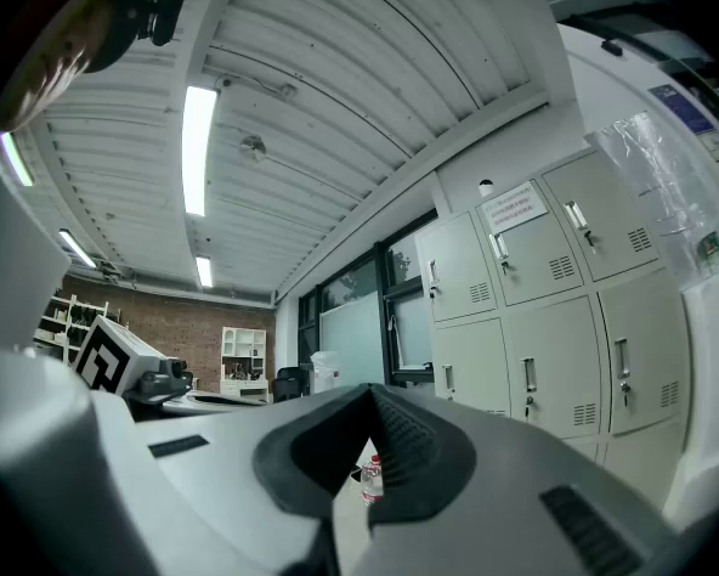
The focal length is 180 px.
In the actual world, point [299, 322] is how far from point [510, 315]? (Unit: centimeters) Around 408.9 cm, point to point.
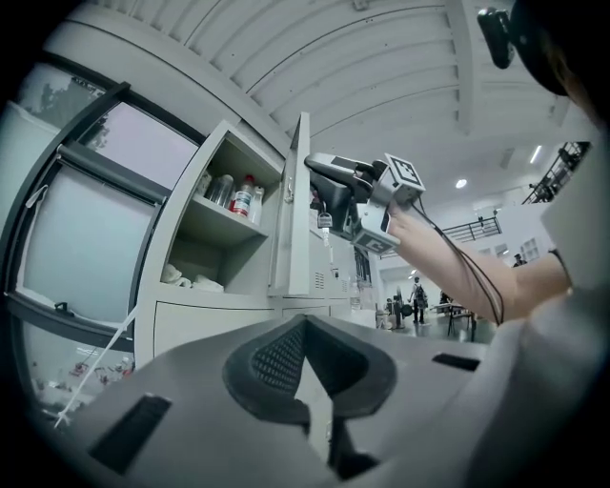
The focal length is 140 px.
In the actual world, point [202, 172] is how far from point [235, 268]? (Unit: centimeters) Around 37.0 cm, point to point.
